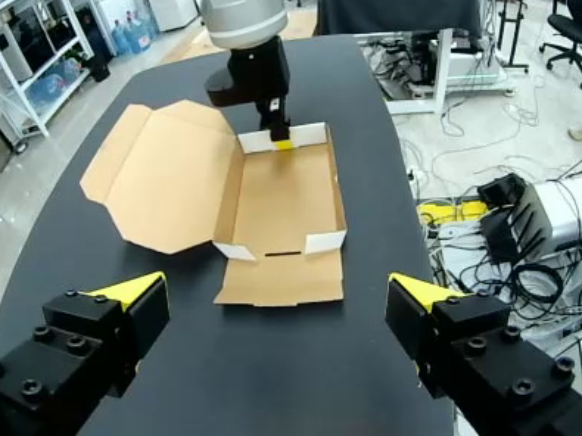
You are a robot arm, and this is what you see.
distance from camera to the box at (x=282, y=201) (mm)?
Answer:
About 424 mm
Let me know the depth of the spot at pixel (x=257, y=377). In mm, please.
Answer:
About 295 mm
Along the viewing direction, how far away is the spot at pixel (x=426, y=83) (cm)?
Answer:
About 163.3 cm
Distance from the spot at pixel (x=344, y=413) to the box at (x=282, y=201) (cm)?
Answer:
About 28.0 cm
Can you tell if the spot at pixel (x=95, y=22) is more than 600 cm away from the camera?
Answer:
No
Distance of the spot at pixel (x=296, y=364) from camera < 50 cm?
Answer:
Yes
